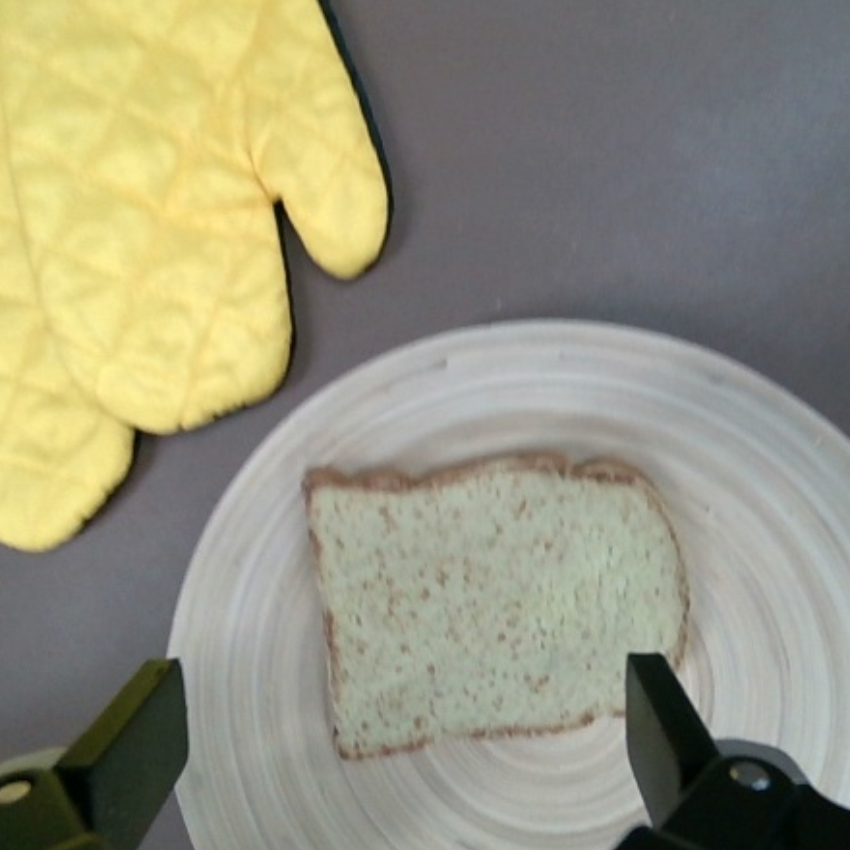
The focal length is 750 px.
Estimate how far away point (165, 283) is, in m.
0.31
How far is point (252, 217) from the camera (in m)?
0.31
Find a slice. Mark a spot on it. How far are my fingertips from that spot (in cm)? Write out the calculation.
Where the fingertips would meet: at (407, 669), depth ≈ 16.4 cm
Slice: at (493, 588), depth ≈ 28.9 cm
Forward = object depth - fingertip depth = 28.9 - 16.4 = 12.5 cm
Right of the fingertips ≈ 2.5 cm
Down from the fingertips ≈ 1.4 cm
Straight-line distance = √(forward² + right² + down²) = √(12.5² + 2.5² + 1.4²) = 12.8 cm
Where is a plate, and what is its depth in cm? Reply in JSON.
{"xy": [823, 655], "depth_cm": 28.8}
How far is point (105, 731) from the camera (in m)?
0.12
